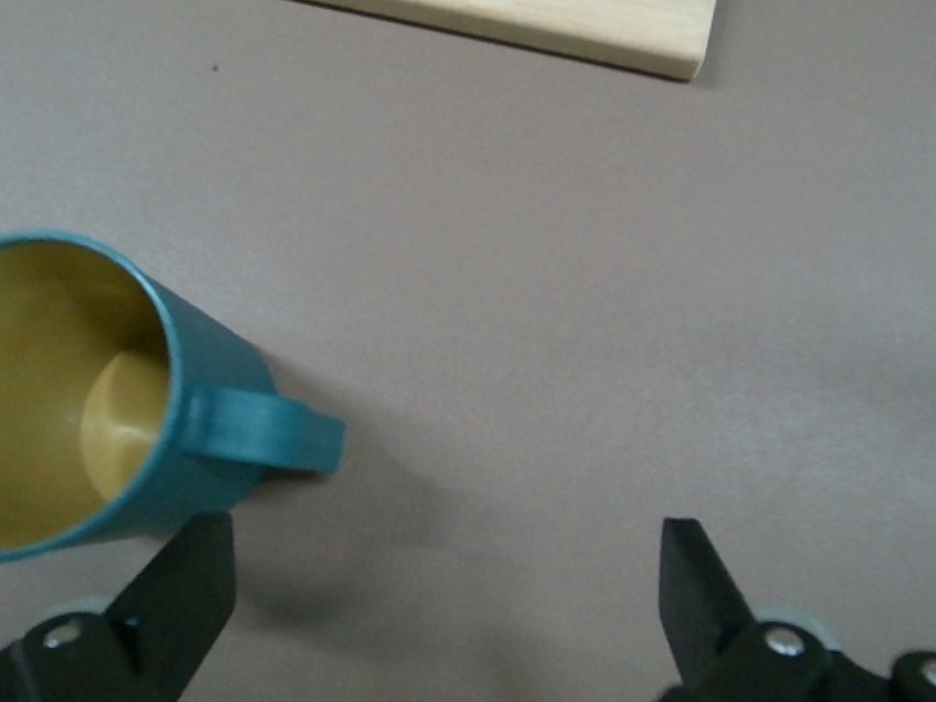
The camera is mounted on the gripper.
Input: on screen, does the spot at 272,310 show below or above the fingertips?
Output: above
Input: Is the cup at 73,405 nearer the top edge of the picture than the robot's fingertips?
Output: yes
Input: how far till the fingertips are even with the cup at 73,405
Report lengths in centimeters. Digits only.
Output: 9.0
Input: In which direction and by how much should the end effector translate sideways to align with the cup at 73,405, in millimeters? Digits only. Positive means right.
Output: -137
